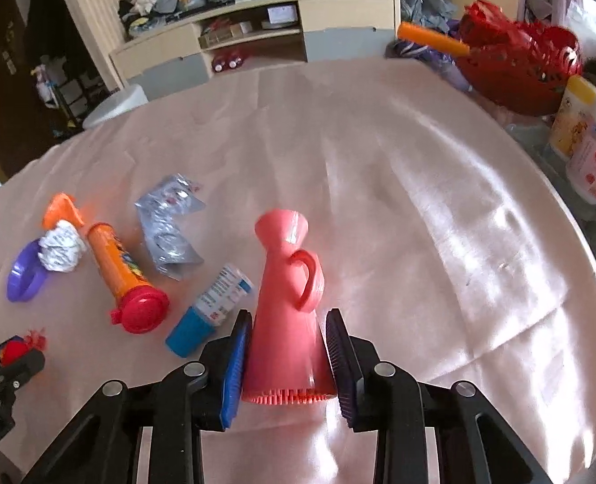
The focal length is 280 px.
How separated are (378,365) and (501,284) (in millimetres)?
112

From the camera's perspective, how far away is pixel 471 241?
0.150 meters

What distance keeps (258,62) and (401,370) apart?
1.546 meters

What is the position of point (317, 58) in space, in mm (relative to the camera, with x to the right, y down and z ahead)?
(104, -916, 1153)

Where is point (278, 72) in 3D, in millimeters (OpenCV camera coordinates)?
(-26, -244, 342)

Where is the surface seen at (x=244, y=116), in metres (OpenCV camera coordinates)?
(-0.056, -0.135, 0.271)

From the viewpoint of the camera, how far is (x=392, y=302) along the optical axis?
0.446ft

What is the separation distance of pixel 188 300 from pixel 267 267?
61 mm

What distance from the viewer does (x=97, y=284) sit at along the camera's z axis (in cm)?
16.7

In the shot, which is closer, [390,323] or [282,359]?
[282,359]

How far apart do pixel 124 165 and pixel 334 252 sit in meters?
0.254

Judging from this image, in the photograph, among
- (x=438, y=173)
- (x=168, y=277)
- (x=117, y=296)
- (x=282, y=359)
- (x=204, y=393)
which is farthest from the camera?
(x=438, y=173)

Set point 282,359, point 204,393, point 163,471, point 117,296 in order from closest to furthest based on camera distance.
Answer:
1. point 163,471
2. point 204,393
3. point 282,359
4. point 117,296

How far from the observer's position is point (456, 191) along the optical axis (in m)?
0.174

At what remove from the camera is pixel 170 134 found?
279 millimetres

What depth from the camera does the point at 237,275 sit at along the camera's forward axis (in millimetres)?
140

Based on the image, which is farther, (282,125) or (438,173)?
(282,125)

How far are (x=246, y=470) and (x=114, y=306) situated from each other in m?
0.135

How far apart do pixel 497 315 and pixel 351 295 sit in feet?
0.284

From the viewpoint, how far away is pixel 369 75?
0.991 ft

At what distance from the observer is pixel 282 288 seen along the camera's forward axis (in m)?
0.111

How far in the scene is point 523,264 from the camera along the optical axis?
0.133 metres

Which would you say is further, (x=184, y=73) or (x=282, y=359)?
(x=184, y=73)
